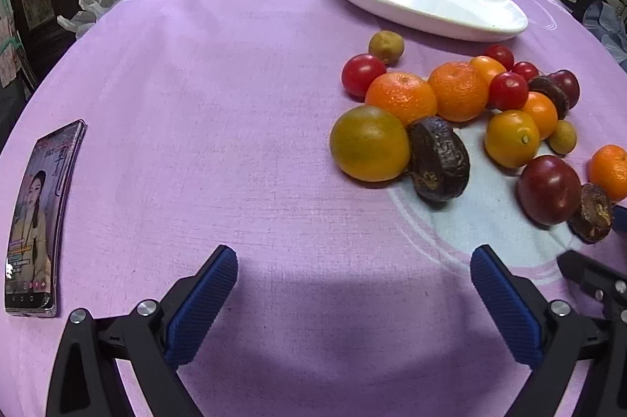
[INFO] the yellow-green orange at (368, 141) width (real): 38 millimetres
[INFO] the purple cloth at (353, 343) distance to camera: 107 millimetres
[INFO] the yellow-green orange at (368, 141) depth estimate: 132 millimetres
